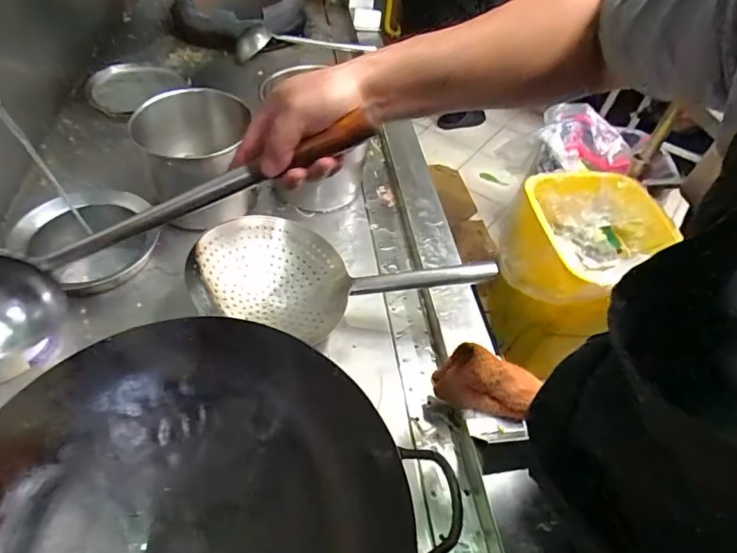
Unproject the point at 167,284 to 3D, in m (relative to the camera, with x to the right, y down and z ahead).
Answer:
(-0.358, 0.014, 0.816)

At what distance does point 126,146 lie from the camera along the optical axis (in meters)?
1.068

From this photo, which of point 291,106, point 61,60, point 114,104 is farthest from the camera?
point 61,60

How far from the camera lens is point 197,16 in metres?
1.420

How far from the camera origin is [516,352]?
156.1cm

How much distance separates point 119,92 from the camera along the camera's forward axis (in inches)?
47.08

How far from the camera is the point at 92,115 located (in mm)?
1113

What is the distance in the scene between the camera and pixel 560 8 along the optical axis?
422mm

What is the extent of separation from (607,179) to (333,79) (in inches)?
55.25

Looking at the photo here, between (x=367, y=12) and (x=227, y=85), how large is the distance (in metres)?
0.593

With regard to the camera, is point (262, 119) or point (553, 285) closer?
point (262, 119)

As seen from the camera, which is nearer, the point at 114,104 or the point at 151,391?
the point at 151,391

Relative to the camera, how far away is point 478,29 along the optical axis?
426mm

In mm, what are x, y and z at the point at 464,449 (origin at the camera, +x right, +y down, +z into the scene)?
(135, 248, 693)

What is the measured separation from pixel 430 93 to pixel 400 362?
0.469 m

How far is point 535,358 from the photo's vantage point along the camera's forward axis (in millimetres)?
1571

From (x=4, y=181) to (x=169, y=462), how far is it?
727 mm

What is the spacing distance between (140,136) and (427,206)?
1.963 feet

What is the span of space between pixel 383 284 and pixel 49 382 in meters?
0.474

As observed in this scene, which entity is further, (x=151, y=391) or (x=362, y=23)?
(x=362, y=23)

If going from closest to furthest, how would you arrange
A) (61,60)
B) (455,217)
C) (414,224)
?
(414,224), (61,60), (455,217)

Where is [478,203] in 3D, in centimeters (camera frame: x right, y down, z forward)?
(55.0, -36.7, 245.0)

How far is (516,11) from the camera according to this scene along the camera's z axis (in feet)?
1.406
